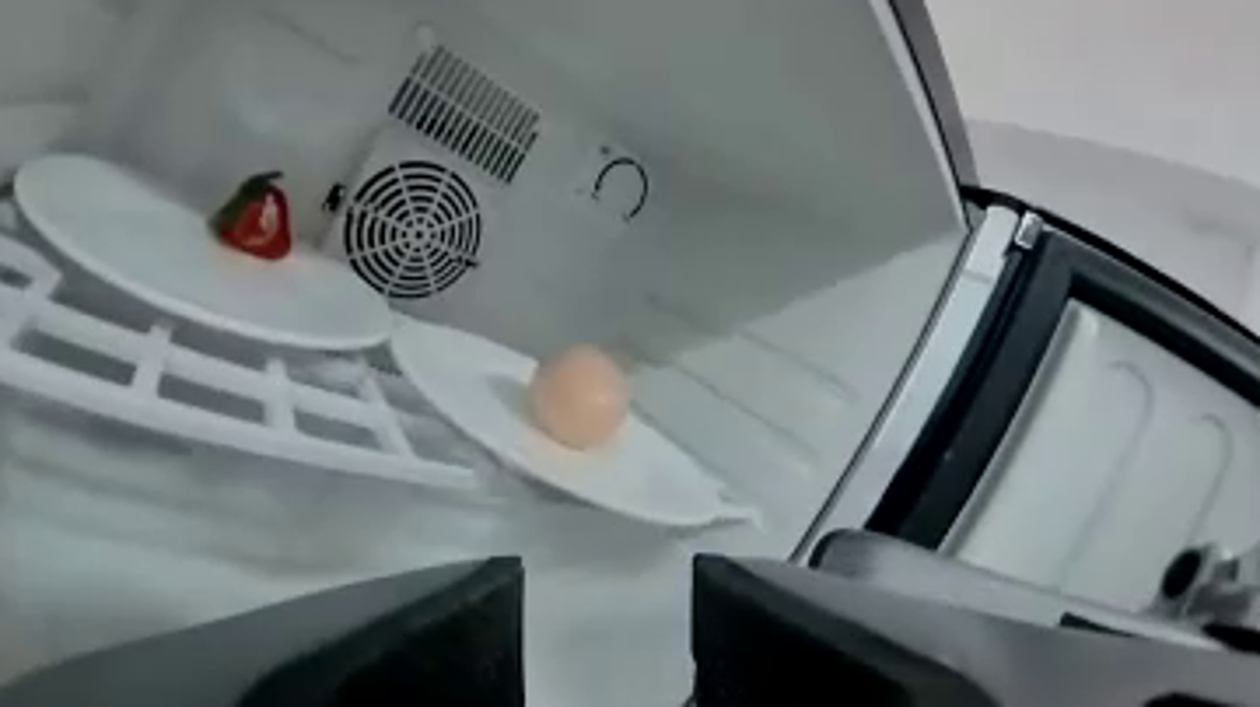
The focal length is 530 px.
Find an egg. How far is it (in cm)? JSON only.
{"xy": [579, 400], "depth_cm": 20.9}
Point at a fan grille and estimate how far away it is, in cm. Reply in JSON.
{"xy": [414, 218], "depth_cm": 27.9}
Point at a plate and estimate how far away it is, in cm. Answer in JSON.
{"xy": [134, 211], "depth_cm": 16.3}
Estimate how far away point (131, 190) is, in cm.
17.7
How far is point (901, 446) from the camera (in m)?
0.248
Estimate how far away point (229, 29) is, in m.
0.202
